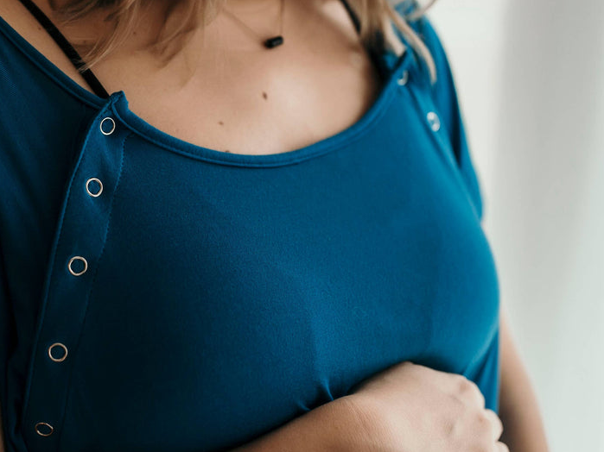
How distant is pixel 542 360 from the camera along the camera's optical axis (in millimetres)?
1527

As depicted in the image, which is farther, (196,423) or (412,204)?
(412,204)

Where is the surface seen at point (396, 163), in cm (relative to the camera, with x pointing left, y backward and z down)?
(-9, -88, -6)

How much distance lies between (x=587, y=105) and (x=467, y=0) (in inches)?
9.5

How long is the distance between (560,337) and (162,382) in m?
0.97

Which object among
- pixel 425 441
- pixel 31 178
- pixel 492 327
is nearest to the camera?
pixel 31 178

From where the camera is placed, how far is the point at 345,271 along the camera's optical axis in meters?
0.78

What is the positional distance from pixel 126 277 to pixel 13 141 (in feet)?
0.45

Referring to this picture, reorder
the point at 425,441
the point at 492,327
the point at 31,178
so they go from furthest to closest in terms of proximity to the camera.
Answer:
the point at 492,327, the point at 425,441, the point at 31,178

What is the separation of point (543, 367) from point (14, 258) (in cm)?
109

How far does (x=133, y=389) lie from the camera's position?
676 mm

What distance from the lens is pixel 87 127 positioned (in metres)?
0.68

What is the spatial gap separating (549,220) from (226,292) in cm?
88

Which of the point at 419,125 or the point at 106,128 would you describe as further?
the point at 419,125

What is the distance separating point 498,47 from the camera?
141 centimetres

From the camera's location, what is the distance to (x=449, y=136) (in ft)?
3.46

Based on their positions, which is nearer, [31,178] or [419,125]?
[31,178]

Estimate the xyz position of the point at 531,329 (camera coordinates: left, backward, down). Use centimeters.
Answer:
(-37, -152, 17)

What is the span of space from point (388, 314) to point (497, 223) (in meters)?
0.74

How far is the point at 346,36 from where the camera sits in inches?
38.8

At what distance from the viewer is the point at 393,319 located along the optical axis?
82 centimetres

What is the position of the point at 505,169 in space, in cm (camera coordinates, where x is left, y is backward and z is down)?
(-32, -147, -9)

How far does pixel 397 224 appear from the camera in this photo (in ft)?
2.77
